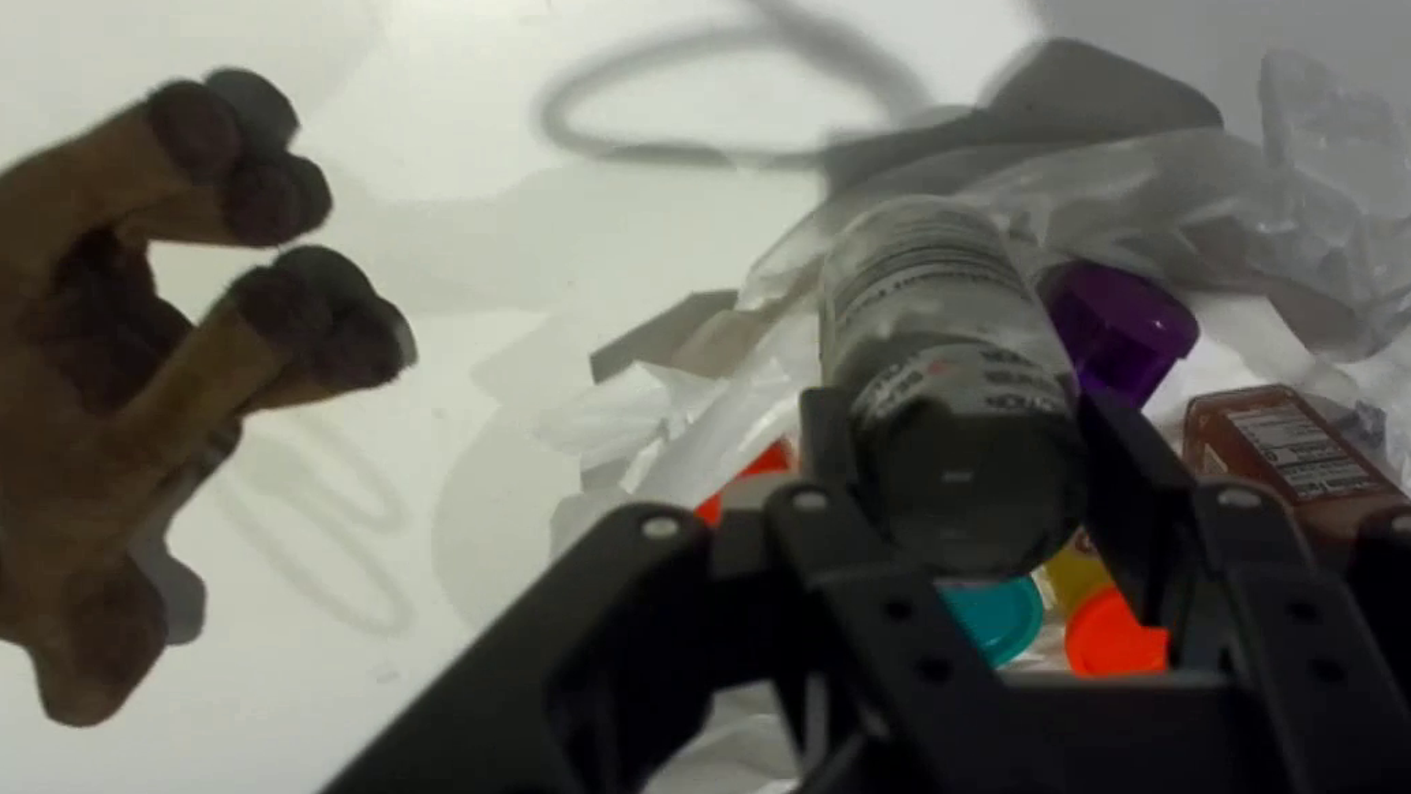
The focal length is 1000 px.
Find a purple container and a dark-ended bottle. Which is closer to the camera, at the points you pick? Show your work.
Purple container: pixel (1129, 328), depth ≈ 32.3 cm
Dark-ended bottle: pixel (940, 345), depth ≈ 16.1 cm
Comparison: 16.1 < 32.3
Closer to the camera: dark-ended bottle
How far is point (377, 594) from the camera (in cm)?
40.4
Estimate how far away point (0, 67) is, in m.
0.306
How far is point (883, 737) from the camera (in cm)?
8.2
